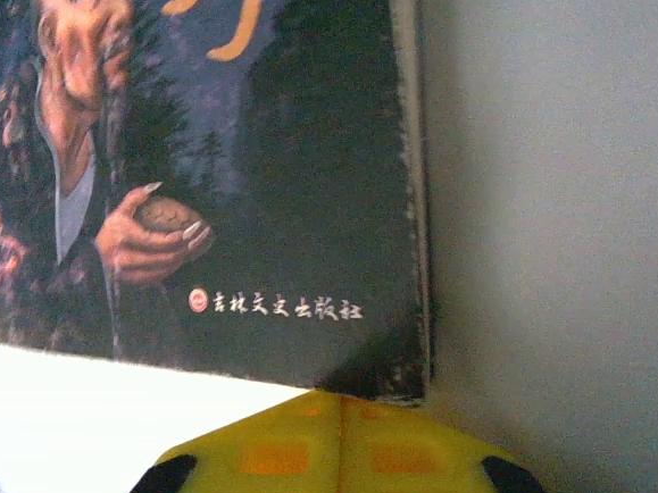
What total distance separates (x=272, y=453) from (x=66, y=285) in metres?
0.082

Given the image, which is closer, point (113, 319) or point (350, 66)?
point (350, 66)

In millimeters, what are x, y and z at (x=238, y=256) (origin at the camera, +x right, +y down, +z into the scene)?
(-18, 2, 91)

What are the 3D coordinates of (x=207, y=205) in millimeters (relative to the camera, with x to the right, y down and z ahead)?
(-25, -9, 94)

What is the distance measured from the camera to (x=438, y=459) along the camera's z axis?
0.066m

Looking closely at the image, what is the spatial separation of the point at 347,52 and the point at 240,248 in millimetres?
42

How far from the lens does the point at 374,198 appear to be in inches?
3.02

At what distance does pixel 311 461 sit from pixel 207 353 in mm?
43

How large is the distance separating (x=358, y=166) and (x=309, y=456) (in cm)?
4.7

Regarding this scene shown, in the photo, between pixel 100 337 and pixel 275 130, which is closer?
pixel 275 130

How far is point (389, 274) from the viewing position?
7.7 centimetres

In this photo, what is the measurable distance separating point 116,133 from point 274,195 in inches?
1.83

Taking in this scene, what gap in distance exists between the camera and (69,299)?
0.118 m

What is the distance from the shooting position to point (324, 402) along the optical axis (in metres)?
0.082

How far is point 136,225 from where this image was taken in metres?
0.104

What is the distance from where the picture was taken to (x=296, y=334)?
0.285ft

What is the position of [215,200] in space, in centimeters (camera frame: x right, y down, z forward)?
(-2.3, -1.0, 9.3)

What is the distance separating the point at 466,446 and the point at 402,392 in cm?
1.5

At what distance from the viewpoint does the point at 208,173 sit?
9.3cm

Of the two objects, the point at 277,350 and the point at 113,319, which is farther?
the point at 113,319

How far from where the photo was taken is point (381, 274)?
0.255ft
